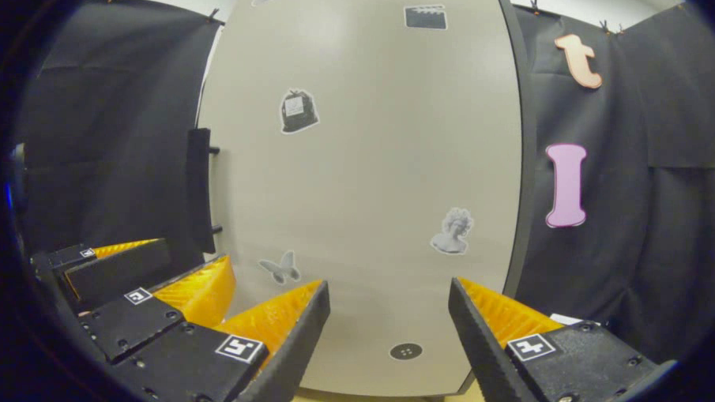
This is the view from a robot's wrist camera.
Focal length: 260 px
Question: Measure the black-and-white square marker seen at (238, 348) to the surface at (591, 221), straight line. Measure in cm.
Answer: 96.2

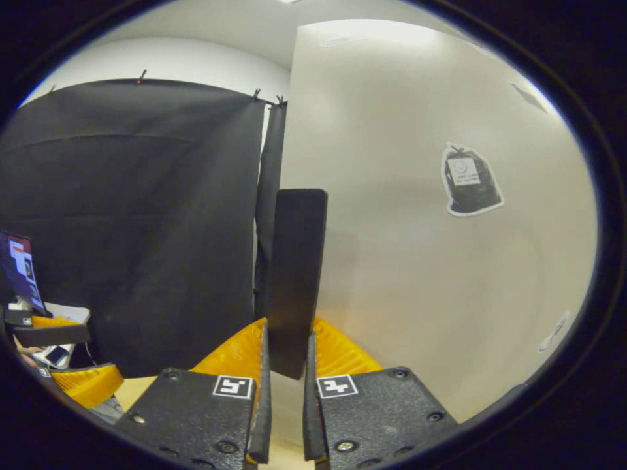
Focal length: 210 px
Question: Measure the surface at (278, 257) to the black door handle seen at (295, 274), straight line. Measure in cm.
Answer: 1.4

